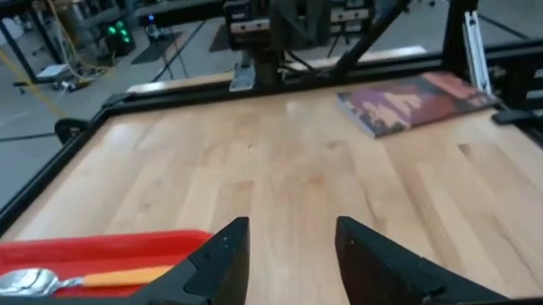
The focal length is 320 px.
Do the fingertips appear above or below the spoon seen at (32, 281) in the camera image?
In the camera image, the fingertips are above the spoon seen at (32, 281).
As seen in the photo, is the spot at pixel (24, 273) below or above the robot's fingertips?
The spot at pixel (24, 273) appears below the robot's fingertips in the photo.
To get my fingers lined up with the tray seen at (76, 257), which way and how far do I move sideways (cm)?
Roughly 23.7 cm left for the tray seen at (76, 257).
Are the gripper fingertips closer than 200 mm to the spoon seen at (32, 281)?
No.
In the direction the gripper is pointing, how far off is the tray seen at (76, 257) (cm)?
Roughly 23.1 cm ahead of the tips.
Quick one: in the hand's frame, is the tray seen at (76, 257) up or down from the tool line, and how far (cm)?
For the arm to point straight at the tray seen at (76, 257), its up/down shift in the gripper frame is 16.2 cm down.
